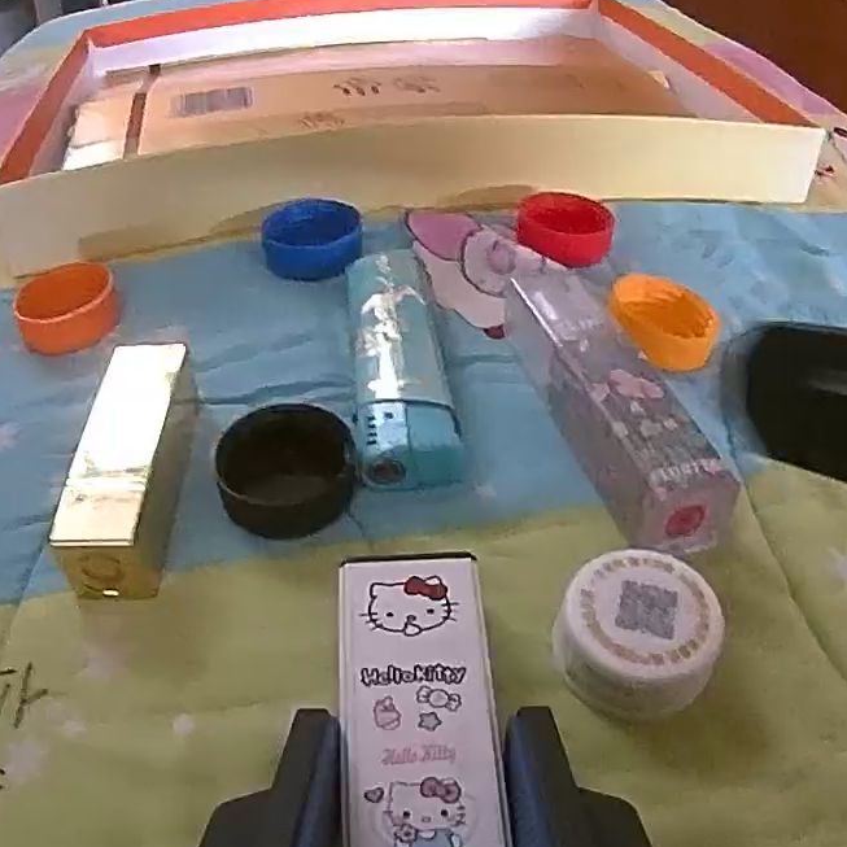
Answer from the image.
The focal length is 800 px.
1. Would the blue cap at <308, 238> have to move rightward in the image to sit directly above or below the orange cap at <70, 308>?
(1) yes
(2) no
(2)
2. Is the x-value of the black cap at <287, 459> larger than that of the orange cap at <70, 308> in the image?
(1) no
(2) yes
(2)
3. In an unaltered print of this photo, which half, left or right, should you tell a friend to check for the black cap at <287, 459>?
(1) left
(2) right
(1)
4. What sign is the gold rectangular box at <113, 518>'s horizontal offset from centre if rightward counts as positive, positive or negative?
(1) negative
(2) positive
(1)
